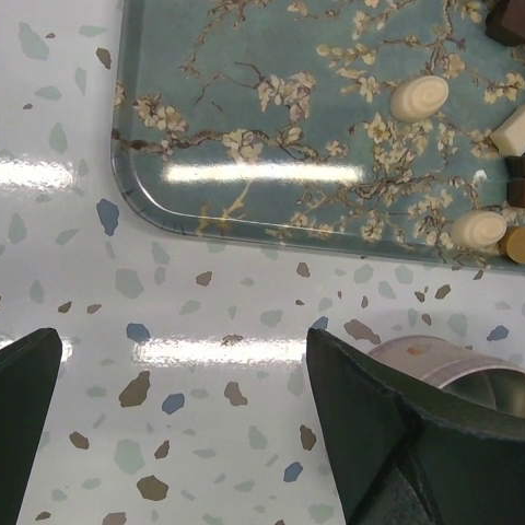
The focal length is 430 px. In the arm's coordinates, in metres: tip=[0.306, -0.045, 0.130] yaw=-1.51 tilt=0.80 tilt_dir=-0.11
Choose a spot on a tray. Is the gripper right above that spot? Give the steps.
Tray: pixel (257, 133)
Going straight down, the gripper lands at: (154, 295)
Gap right in the image ~ 0.062 m
Gap up in the image ~ 0.099 m
Image right, in the arm's axes = (cos(yaw), sin(yaw)) = (cos(-1.51), sin(-1.51)) = (0.061, -0.998)
Image up, in the arm's axes = (-sin(yaw), cos(yaw)) = (0.998, 0.061)
Move = gap right * image right + gap up * image up = 0.062 * (0.061, -0.998) + 0.099 * (0.998, 0.061) = (0.103, -0.056) m
Target = tip + move = (0.306, -0.045) + (0.103, -0.056) = (0.409, -0.101) m
Length of the move = sqrt(0.103**2 + (-0.056)**2) = 0.117 m
Lined up (within 0.02 m)? 0.117 >= 0.02, so no
